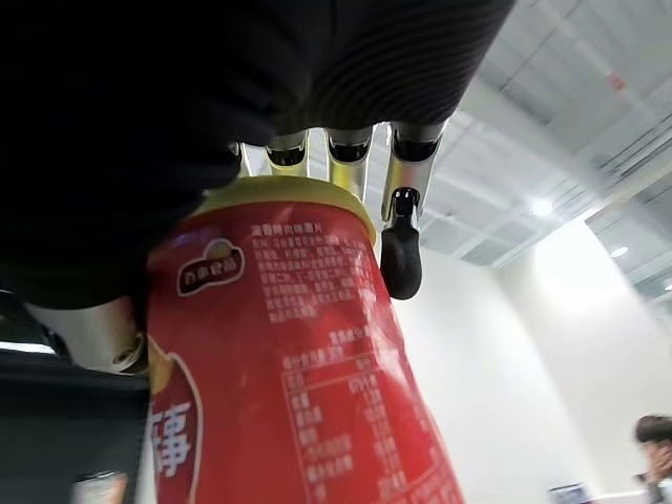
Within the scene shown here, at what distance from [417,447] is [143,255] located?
81 millimetres

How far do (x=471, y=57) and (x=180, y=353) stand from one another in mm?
96

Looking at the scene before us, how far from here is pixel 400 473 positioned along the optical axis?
0.270ft

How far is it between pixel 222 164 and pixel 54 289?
0.132ft

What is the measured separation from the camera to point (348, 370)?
0.09m

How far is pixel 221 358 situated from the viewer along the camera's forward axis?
81 mm

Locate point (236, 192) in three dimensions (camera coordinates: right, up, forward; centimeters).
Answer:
(-2.2, 2.0, 8.7)

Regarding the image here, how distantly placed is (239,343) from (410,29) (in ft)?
0.25

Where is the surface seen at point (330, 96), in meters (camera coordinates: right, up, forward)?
(0.002, 0.040, 0.077)

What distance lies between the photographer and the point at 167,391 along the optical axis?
82 mm

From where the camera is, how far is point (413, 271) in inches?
4.94

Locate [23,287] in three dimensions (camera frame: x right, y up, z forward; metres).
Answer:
(-0.056, -0.003, 0.062)

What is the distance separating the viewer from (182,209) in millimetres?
62

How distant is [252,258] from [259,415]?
38 millimetres

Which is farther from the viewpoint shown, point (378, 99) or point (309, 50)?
point (378, 99)

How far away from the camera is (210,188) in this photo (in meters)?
0.07

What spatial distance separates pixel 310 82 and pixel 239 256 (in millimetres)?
43

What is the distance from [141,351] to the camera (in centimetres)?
9.4

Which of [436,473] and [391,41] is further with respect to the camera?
[436,473]

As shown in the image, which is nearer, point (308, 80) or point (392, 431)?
point (308, 80)

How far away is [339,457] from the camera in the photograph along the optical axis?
3.16 inches
